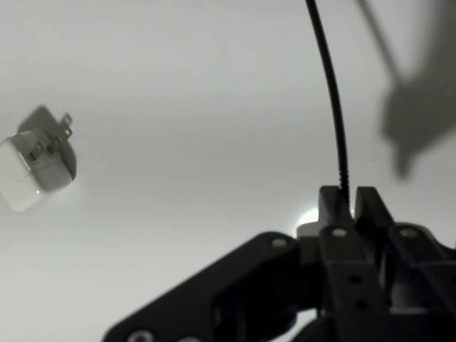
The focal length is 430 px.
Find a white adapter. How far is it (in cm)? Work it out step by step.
Location: (26, 166)
Endpoints: (14, 135), (48, 195)
Span in the image = sqrt((48 - 14)**2 + (195 - 135)**2) = 69 px
Real span ~ 4.4 cm
Distance = focal length * real span / span in the image = 430 * 4.4 / 69 = 27.4 cm
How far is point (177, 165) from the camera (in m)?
0.261
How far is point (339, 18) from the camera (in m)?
0.191
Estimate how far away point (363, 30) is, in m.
0.189
